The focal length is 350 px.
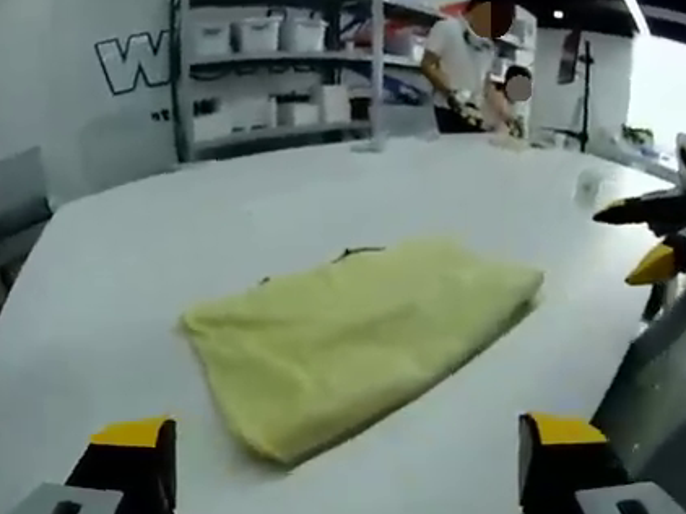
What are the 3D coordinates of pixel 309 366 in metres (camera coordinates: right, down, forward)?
(-0.028, 0.091, 0.278)

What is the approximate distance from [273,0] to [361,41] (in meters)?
0.90

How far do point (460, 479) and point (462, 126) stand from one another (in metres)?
1.92

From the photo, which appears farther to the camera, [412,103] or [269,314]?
[412,103]

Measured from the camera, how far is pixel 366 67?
3.16 m

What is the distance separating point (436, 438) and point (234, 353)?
0.18 m

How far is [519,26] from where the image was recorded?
345.7 centimetres

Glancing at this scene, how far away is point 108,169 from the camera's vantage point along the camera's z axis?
49.26 inches

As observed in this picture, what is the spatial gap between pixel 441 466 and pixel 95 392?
0.977 feet

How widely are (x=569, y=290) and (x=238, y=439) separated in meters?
0.41

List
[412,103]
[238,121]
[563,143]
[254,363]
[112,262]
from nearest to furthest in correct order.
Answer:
[254,363]
[112,262]
[563,143]
[238,121]
[412,103]

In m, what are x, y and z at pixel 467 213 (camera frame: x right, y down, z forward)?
(0.231, -0.081, 0.612)

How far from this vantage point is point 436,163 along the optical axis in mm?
1003

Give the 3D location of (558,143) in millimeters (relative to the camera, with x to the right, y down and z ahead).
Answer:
(1259, -675, 1670)

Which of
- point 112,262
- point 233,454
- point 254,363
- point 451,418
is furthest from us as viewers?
point 112,262

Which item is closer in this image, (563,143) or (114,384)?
(114,384)

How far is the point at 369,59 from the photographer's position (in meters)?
2.42

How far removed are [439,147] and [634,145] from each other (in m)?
3.17

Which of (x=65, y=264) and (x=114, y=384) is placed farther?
(x=65, y=264)

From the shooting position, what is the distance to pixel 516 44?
344.9 centimetres

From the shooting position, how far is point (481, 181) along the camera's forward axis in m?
0.82

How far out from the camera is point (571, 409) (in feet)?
0.72

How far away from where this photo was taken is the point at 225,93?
2.51 m
